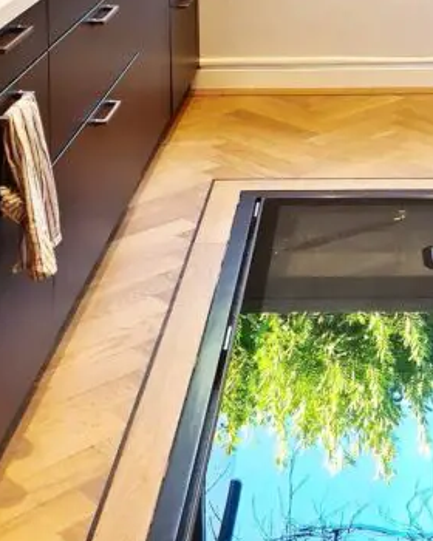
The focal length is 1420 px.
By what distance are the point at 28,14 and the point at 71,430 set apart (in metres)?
0.81

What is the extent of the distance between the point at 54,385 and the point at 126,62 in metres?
1.26

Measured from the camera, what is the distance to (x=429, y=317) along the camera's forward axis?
11.0ft

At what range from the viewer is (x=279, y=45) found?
5869 millimetres

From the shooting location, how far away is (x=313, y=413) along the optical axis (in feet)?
9.44

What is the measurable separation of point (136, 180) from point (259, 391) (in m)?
1.44

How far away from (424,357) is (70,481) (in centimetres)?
89

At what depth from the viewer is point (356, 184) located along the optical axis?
4.48 metres

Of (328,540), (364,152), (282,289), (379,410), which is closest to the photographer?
(328,540)

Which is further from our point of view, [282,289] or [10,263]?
[282,289]

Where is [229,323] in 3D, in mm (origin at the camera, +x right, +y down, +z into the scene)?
(31, 124, 3354)

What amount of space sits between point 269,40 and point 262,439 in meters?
3.36

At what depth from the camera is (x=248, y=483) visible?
2.59 metres

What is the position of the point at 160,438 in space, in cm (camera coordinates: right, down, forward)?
(-11, 32, 277)

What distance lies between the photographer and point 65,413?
291 cm

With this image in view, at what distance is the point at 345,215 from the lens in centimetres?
420

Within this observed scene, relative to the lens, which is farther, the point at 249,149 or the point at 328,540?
the point at 249,149

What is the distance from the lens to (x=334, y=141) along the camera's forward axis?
5.05m

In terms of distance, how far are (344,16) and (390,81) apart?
0.33 meters

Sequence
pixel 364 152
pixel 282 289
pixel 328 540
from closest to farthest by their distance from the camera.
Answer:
pixel 328 540 < pixel 282 289 < pixel 364 152

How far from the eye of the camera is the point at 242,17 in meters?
5.85

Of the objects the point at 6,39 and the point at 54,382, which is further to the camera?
the point at 54,382

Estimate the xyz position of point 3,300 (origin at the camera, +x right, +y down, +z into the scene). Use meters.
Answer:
(-0.38, 0.05, 2.60)
